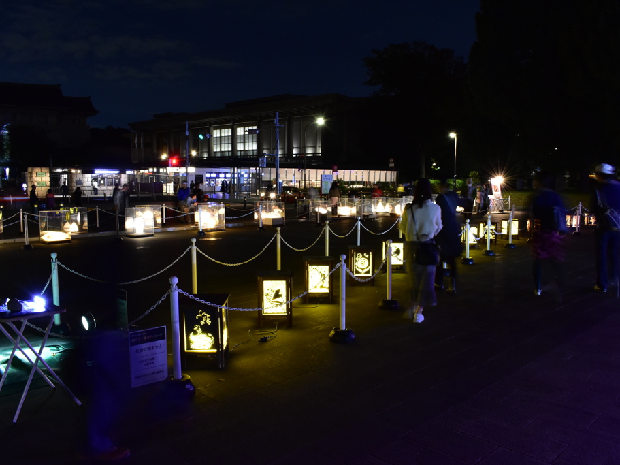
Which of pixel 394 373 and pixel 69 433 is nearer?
pixel 69 433

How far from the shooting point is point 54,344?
20.2ft

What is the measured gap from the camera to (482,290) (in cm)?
885

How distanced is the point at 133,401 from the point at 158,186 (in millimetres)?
40415

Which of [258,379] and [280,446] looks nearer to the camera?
[280,446]

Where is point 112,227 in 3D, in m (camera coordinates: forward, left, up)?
(19.97, 7.71, 0.19)

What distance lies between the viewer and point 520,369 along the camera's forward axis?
5177 millimetres

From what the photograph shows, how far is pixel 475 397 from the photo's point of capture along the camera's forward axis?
178 inches

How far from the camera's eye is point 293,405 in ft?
14.5

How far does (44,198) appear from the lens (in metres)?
27.8

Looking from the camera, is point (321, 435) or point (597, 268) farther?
point (597, 268)

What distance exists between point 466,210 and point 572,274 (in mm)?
3091

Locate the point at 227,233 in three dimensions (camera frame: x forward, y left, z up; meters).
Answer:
(18.14, 2.93, -0.05)

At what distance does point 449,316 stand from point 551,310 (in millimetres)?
1617

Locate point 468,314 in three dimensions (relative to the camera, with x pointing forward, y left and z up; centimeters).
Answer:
(726, -229, -119)

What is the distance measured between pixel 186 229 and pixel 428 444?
54.0 ft

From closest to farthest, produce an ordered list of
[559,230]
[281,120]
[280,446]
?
[280,446] < [559,230] < [281,120]

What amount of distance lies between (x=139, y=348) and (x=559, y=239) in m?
6.00

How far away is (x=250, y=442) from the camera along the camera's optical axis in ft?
12.4

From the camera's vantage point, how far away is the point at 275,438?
12.6 ft

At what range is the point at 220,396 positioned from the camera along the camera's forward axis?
462 cm

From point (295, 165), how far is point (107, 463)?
48.5 metres

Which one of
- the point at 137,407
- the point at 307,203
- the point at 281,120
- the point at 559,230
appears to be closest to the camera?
the point at 137,407
